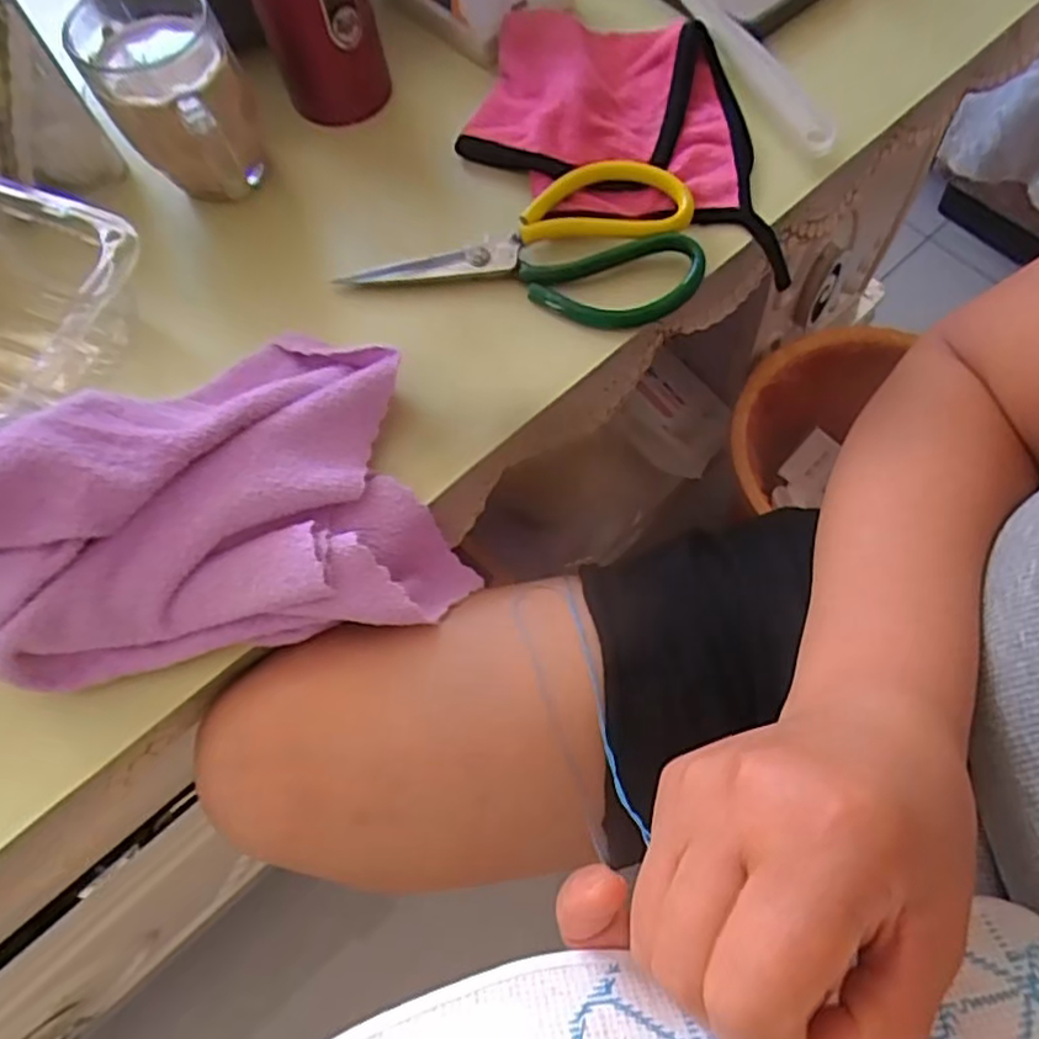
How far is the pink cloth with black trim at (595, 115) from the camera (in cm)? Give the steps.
Edge pixels: (455, 142), (787, 263)
Physical span ≈ 22.3 cm
Apparent span = √((787 − 455)² + (263 − 142)²) = 353 px
Focal length ≈ 740 px
Distance = focal length × physical span ÷ apparent span = 740 × 22.3 ÷ 353 = 46.7 cm
